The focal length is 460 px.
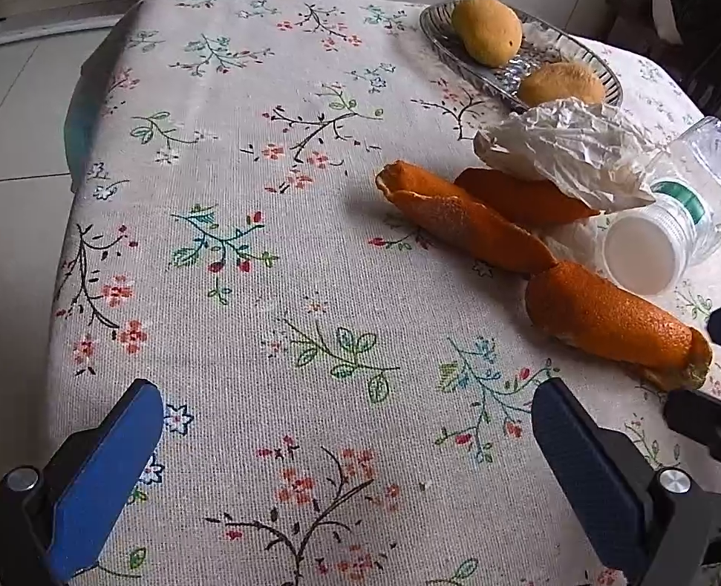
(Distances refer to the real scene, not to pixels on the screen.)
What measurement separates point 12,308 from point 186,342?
0.620 meters

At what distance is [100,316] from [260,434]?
0.064m

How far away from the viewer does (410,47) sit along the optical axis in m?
0.259

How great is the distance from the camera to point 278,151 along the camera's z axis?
0.188 meters

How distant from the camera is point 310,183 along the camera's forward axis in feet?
0.601

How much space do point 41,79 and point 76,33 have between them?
22.4cm

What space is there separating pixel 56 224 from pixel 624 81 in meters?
0.804

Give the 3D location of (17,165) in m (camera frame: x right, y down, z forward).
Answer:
(-0.656, -0.231, 0.669)

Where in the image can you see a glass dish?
(443,28)

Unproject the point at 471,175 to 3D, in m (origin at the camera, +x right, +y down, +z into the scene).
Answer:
(0.047, -0.049, 0.184)

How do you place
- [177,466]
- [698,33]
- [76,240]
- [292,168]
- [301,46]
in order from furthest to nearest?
[698,33] → [301,46] → [292,168] → [76,240] → [177,466]

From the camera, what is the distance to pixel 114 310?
13.5cm

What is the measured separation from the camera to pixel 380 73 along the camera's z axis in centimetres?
23.7

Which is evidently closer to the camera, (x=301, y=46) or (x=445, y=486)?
(x=445, y=486)

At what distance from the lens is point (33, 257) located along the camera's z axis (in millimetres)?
593

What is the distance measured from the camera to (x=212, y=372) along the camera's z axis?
135mm

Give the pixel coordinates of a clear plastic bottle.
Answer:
[681, 217]

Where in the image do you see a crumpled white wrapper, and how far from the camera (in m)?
(570, 147), 0.157 m

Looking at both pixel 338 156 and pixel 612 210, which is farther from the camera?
pixel 338 156

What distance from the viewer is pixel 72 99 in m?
0.349
